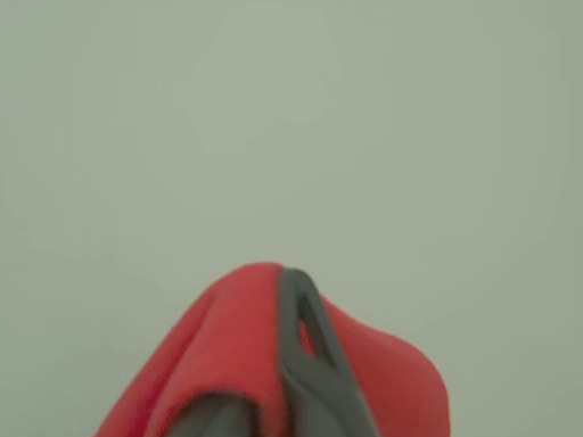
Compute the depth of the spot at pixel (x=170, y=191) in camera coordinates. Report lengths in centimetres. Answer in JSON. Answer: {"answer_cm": 44}
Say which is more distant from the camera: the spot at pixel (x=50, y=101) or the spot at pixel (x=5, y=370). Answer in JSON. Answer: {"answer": "spot at pixel (x=5, y=370)"}
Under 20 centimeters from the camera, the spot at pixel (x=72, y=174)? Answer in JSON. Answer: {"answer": false}
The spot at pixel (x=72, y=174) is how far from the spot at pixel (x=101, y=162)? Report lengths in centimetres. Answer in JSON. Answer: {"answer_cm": 3}
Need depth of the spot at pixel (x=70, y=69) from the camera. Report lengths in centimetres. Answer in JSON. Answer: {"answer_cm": 40}
